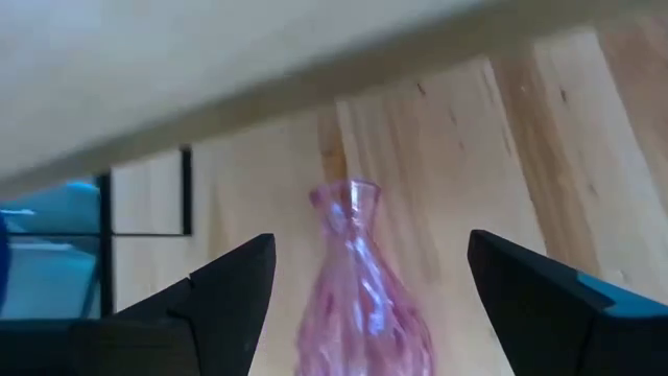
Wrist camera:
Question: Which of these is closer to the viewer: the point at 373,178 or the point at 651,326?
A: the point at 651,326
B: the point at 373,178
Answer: A: the point at 651,326

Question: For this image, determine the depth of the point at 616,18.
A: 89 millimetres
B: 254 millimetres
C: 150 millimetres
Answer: C: 150 millimetres

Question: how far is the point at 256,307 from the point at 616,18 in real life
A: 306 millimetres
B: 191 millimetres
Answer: B: 191 millimetres

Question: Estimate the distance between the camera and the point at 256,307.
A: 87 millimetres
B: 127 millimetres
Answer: A: 87 millimetres

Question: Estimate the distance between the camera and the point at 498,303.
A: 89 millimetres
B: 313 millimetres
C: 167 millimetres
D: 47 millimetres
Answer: A: 89 millimetres

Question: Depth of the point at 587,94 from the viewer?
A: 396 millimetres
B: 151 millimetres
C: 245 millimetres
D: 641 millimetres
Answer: B: 151 millimetres

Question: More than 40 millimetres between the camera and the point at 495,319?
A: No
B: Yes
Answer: B: Yes

